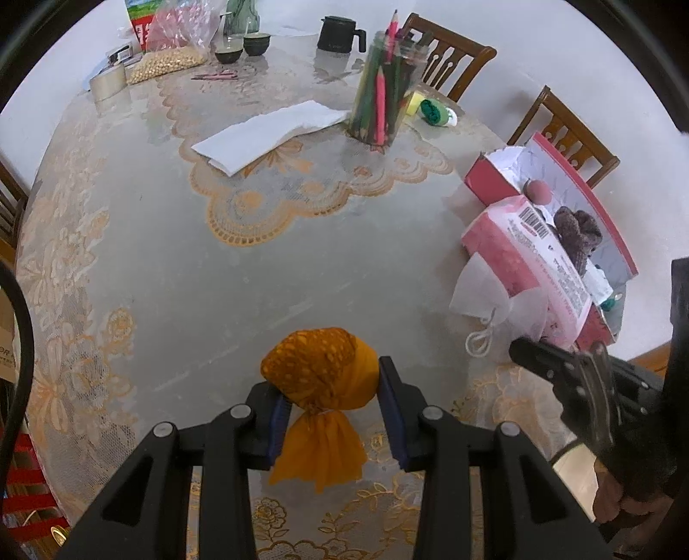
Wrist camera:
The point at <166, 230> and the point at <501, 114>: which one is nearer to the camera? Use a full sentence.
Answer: For the point at <166, 230> versus the point at <501, 114>, closer to the camera is the point at <166, 230>.
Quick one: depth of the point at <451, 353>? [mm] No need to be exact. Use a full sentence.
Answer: Relative to the camera, the point at <451, 353> sits at a depth of 182 millimeters.
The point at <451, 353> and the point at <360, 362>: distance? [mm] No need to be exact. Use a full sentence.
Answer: The distance of the point at <451, 353> from the point at <360, 362> is about 115 millimeters.
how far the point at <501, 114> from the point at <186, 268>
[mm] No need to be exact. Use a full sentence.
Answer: The distance of the point at <501, 114> from the point at <186, 268> is about 1323 millimeters.
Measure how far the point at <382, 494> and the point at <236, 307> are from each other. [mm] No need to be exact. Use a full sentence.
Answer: distance from the point at <382, 494> to the point at <236, 307> is roughly 158 millimeters
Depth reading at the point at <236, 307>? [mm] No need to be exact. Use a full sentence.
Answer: The z-distance from the camera to the point at <236, 307> is 168 millimeters.
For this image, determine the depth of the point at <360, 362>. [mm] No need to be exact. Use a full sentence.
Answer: The distance from the camera to the point at <360, 362> is 100 millimeters.
